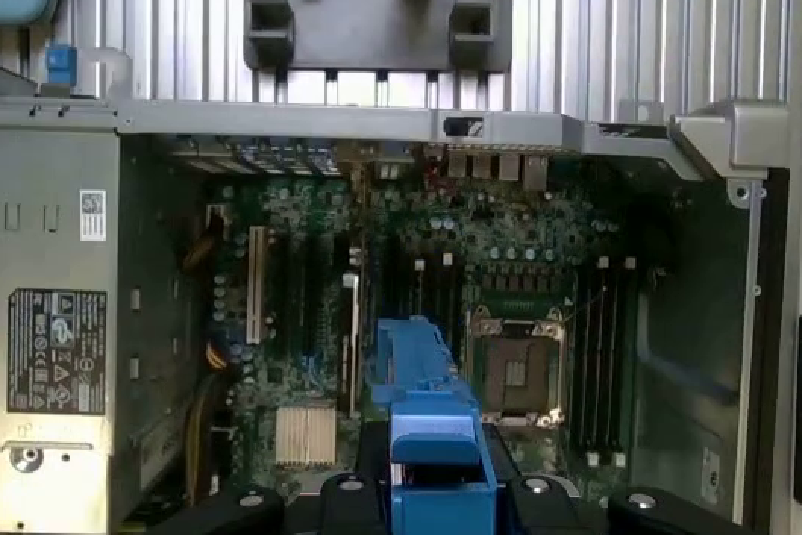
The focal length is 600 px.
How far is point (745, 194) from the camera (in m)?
0.30
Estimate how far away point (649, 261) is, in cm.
43.7
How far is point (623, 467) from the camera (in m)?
0.46
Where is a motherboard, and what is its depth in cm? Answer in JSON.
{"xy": [517, 261], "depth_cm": 45.3}
